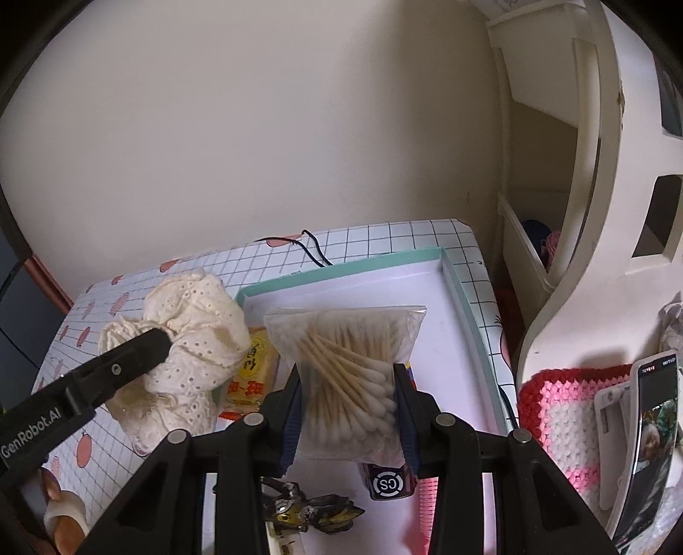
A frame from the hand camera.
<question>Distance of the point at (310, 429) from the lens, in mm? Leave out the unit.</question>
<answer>107</answer>
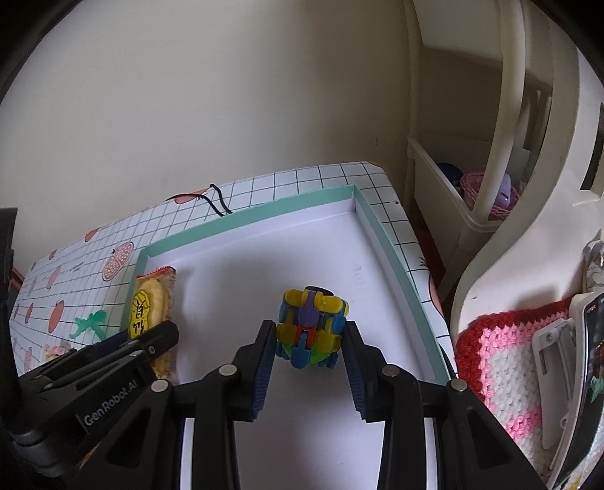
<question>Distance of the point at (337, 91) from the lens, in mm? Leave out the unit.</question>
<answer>262</answer>
